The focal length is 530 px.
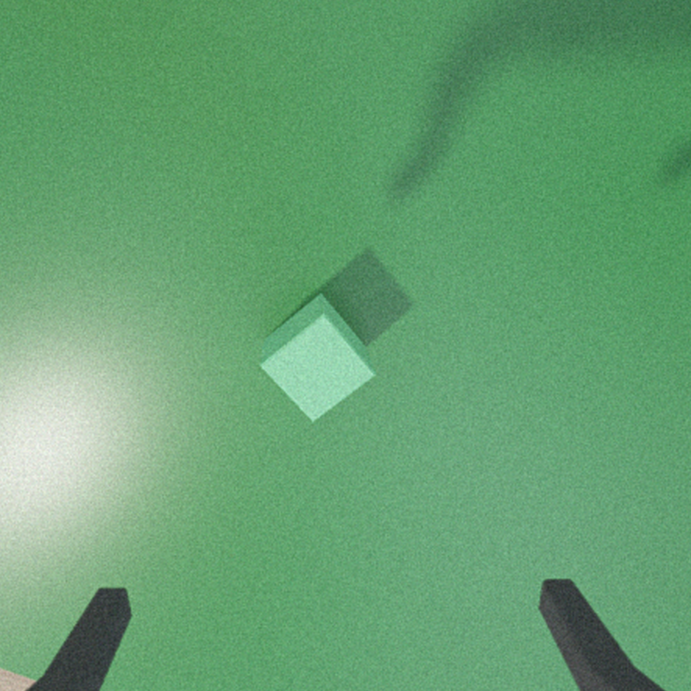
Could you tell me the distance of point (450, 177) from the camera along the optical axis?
21.7 centimetres

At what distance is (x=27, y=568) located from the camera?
0.26 metres

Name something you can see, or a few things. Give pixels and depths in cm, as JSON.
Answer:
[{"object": "block", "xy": [317, 357], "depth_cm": 20.2}]

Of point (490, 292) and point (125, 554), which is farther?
point (125, 554)

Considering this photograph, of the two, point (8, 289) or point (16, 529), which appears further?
point (16, 529)

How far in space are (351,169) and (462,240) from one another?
2.15 inches

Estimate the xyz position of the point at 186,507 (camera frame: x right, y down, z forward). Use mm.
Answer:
(-80, 82, 257)

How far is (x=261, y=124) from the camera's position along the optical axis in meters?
0.20

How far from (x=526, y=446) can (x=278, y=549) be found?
137 millimetres

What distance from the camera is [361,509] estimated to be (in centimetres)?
26.6

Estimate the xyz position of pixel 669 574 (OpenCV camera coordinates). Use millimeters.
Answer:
(181, 128, 298)

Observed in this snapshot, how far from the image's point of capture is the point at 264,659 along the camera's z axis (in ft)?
0.97

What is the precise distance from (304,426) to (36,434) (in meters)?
0.12

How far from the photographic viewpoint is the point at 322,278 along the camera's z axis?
22.5 cm

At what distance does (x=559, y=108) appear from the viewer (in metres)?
0.21

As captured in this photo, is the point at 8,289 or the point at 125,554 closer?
the point at 8,289

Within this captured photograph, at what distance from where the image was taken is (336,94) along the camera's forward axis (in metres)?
0.20

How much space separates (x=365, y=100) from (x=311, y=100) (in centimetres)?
2.1
